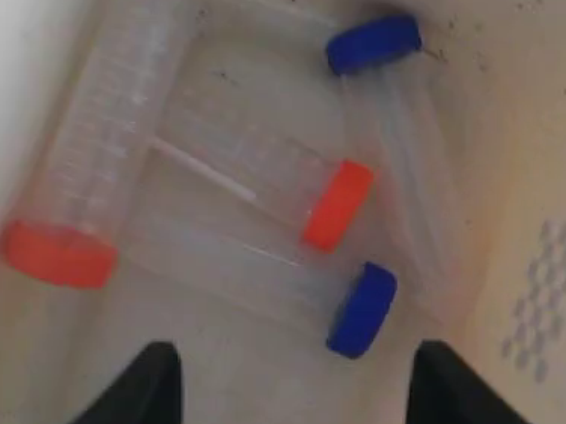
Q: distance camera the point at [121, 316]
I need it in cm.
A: 29.2 centimeters from the camera.
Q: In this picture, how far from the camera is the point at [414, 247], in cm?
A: Its depth is about 29.1 centimeters.
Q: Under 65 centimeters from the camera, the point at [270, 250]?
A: yes
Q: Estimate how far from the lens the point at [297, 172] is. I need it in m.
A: Somewhere near 0.294 meters.
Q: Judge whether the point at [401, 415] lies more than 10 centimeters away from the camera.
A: yes
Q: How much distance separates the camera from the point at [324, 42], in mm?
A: 295 millimeters.
